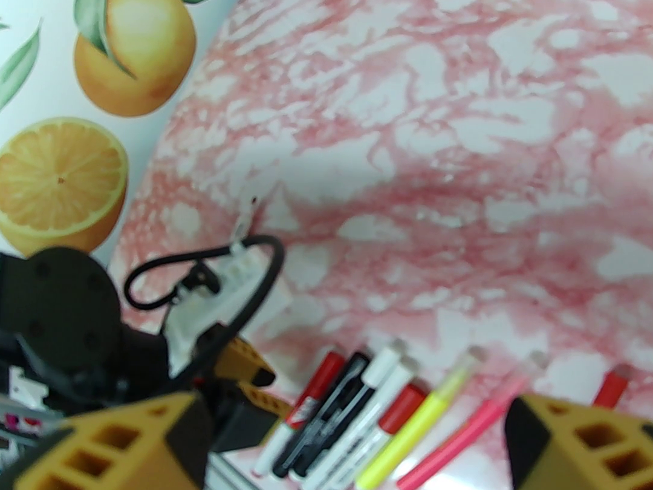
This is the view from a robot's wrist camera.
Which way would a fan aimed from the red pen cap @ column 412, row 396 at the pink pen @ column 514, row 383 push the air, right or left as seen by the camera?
Right.
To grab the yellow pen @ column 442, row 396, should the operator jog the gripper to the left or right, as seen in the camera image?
Right.
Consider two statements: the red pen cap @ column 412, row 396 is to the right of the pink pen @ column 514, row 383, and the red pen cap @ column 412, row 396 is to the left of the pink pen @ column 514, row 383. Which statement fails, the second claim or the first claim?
The first claim.
